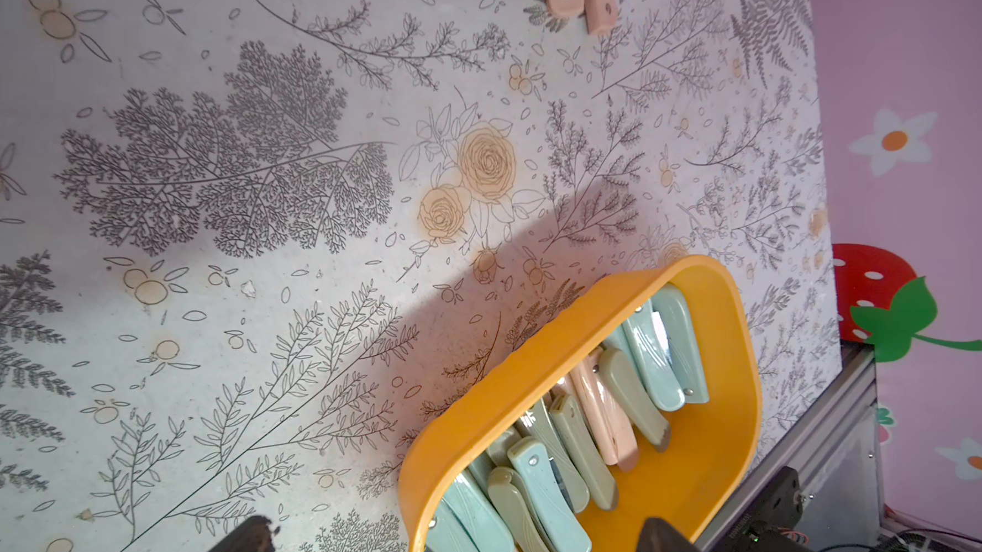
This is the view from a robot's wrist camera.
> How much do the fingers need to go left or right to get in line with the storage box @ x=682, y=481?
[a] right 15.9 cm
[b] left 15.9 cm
a
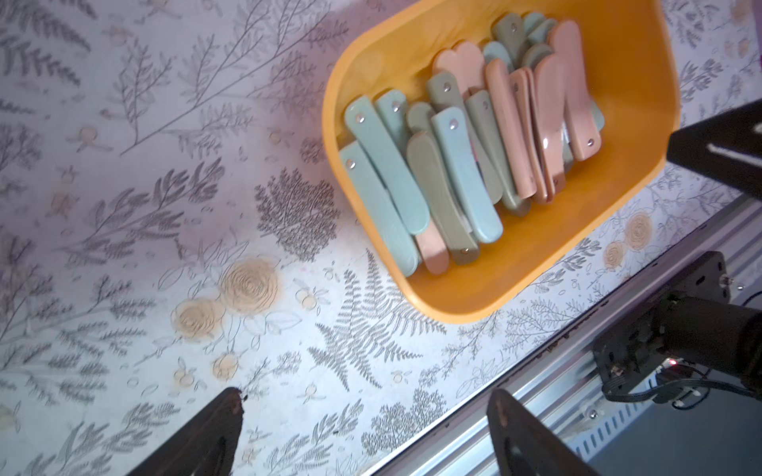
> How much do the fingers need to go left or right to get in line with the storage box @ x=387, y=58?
Right 1.0 cm.
